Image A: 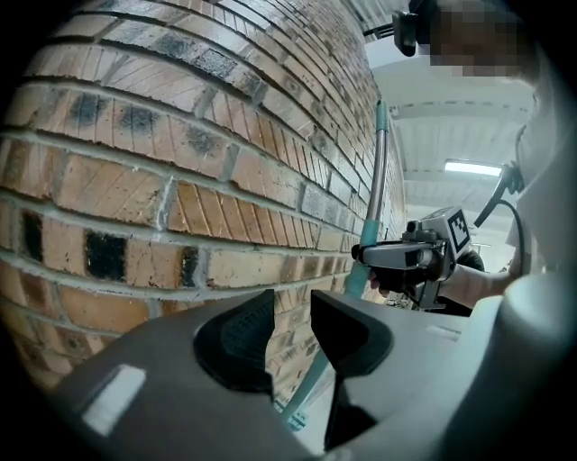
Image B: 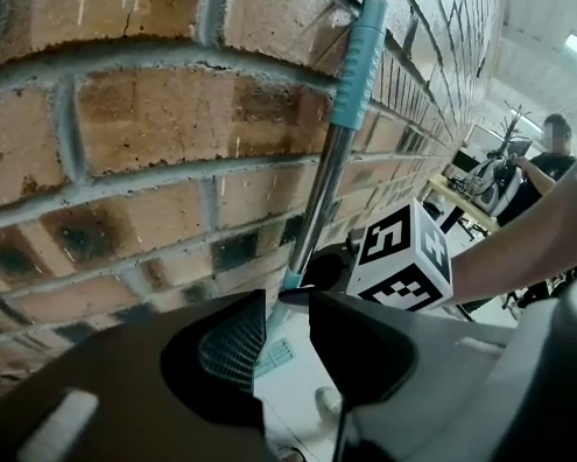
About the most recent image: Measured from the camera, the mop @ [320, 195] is six inches away.
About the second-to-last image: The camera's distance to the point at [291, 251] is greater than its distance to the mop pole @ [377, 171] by two inches.
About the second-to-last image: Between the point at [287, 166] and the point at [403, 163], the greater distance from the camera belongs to the point at [403, 163].
